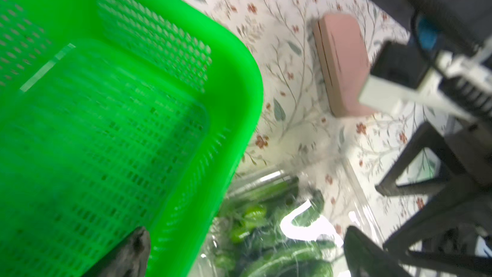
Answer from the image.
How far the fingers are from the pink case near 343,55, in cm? The Euclidean distance from the gripper fingertips to the pink case near 343,55 is 30 centimeters.
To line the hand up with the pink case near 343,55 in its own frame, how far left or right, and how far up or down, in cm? To center the pink case near 343,55 on the tool axis, the gripper moves 15 centimeters right and 3 centimeters up.
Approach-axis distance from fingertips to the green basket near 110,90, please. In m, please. The approach depth from the fingertips to the green basket near 110,90 is about 0.17 meters.
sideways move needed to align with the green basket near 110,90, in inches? Measured sideways from the fingers, the position of the green basket near 110,90 is 6 inches left.
